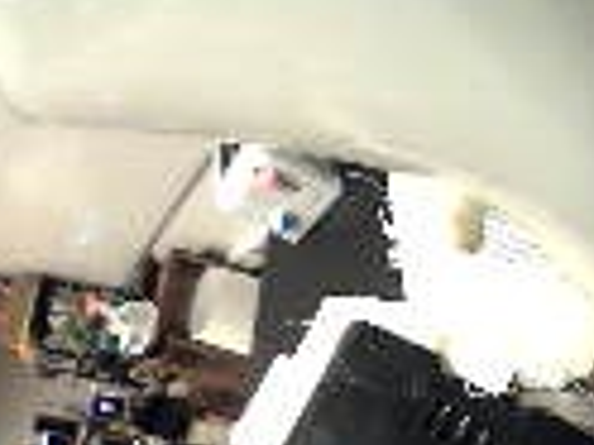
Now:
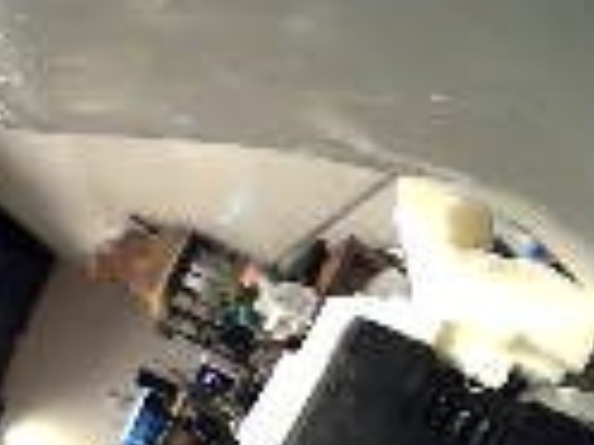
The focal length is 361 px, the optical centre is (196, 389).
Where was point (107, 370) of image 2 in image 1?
[3, 427]
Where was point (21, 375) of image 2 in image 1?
out of view
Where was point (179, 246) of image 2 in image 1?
[33, 290]
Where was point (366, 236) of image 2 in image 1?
[190, 244]
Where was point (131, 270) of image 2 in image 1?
out of view
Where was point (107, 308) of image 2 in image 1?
out of view
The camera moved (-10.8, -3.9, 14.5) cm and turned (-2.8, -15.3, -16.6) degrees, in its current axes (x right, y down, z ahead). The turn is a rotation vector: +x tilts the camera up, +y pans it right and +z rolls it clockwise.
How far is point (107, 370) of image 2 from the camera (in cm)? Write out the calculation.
Match in image 1: (3, 427)
Lens distortion: too large to triangulate
Estimated depth ≈ 604.9 cm
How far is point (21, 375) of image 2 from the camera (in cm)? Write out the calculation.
Match in image 1: out of view, so can't triangulate
Estimated depth ≈ 605.6 cm
